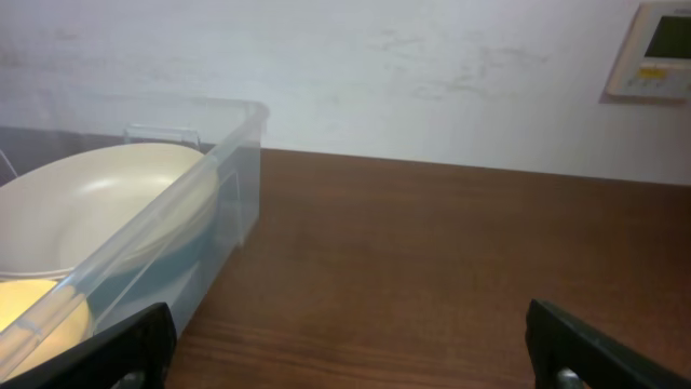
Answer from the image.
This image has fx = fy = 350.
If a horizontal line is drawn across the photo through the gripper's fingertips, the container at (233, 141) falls above it.
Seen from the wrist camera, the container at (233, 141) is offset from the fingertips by 4 inches left.
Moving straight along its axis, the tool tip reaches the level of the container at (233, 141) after 9 inches.
